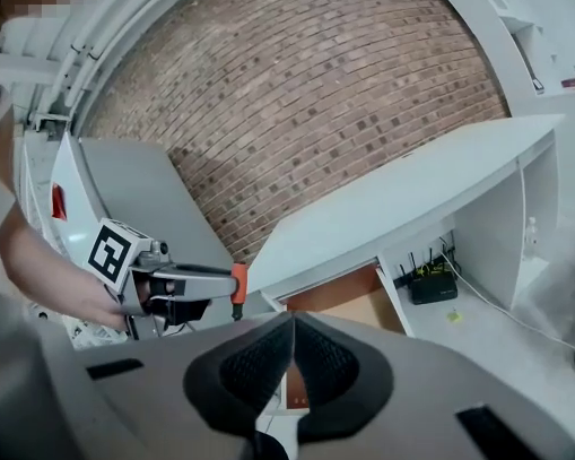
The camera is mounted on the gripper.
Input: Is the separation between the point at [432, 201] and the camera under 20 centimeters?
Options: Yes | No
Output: No
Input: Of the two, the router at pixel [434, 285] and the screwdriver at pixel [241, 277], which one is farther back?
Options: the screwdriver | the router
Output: the router
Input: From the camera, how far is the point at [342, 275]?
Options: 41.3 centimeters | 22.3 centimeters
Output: 41.3 centimeters
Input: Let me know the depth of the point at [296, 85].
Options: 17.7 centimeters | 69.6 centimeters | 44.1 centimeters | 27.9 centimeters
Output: 69.6 centimeters
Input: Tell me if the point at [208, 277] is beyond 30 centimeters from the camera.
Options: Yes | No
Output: No
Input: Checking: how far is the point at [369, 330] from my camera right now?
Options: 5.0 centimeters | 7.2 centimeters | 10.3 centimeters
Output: 7.2 centimeters
